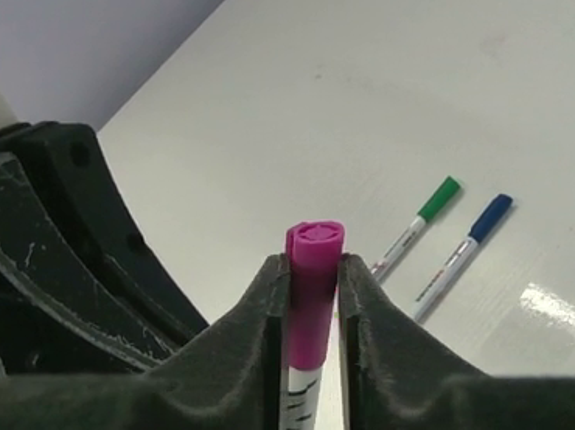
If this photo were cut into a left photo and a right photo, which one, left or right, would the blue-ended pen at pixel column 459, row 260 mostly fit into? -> right
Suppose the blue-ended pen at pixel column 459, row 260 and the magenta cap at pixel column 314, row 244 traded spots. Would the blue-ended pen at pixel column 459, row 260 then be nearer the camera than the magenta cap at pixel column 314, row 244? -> yes
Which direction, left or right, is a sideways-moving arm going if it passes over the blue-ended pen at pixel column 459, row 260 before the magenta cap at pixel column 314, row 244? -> left
